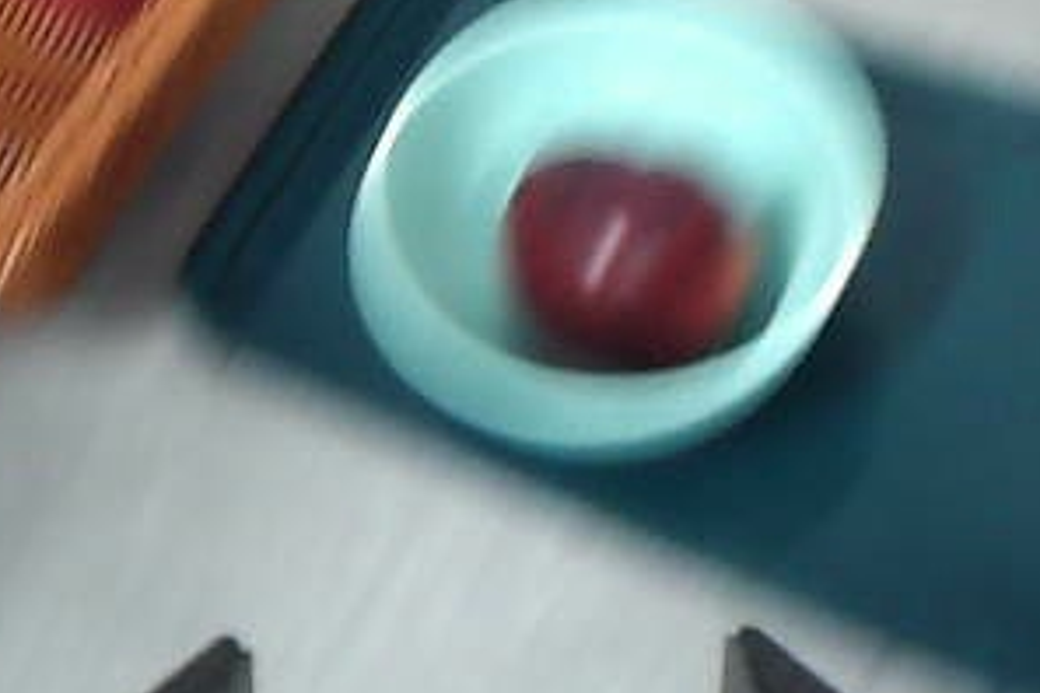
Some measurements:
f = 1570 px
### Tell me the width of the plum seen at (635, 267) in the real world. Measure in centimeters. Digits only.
5.9

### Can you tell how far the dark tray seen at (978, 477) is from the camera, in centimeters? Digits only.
37.8

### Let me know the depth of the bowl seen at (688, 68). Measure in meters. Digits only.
0.400

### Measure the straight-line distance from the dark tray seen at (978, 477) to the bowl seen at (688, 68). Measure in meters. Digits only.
0.123

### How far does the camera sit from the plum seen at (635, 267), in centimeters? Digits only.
36.0

